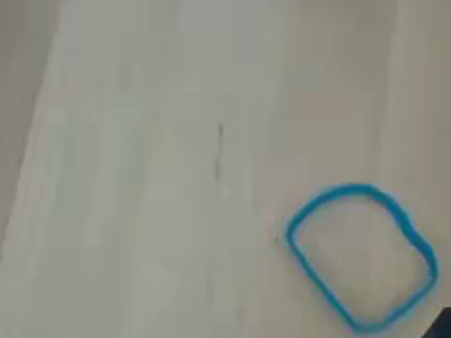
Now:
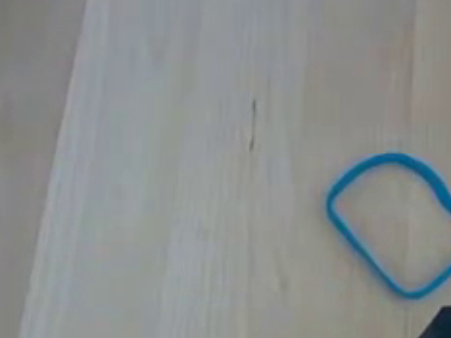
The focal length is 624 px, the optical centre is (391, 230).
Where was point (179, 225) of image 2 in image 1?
[139, 251]
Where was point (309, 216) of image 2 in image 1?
[270, 245]
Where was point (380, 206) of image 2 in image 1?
[342, 238]
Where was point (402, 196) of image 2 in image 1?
[364, 228]
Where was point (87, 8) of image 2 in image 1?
[58, 25]
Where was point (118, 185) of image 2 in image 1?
[80, 208]
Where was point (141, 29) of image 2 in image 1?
[111, 48]
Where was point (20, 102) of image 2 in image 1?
out of view
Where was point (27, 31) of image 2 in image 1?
out of view
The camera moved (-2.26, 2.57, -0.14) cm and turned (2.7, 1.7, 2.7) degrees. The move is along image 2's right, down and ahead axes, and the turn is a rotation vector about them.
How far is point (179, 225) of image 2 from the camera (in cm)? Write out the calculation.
In image 1: (139, 251)
Lens distortion: small
Without the rotation = (139, 251) rotated by (-2.7, -1.7, -2.7) degrees = (118, 293)
Shift in y = 293 - 225 = 68 px
Pixels from centre = 293 - 230 = 63 px
Depth = (focal length · move down - pixels from centre · move ahead) / shift = (624 · 2.57 - 63 · (-0.14)) / 68 = (1603.68 - (-8.82)) / 68 = 1612.5 / 68 = 23.7 cm
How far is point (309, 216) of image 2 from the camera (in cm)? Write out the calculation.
In image 1: (270, 245)
Lens distortion: small
Without the rotation = (270, 245) rotated by (-2.7, -1.7, -2.7) degrees = (252, 281)
Shift in y = 281 - 216 = 65 px
Pixels from centre = 281 - 230 = 51 px
Depth = (focal length · move down - pixels from centre · move ahead) / shift = (624 · 2.57 - 51 · (-0.14)) / 65 = (1603.68 - (-7.14)) / 65 = 1610.82 / 65 = 24.8 cm
